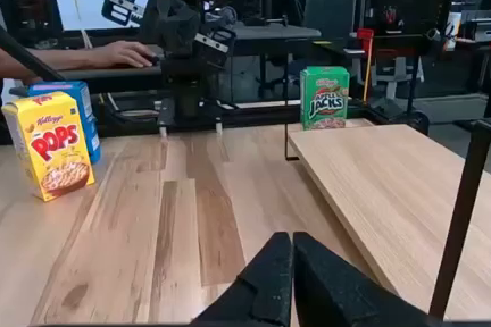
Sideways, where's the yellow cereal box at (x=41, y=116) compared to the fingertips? 27.6 cm to the left.
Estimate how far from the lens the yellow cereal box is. 44.6 cm.
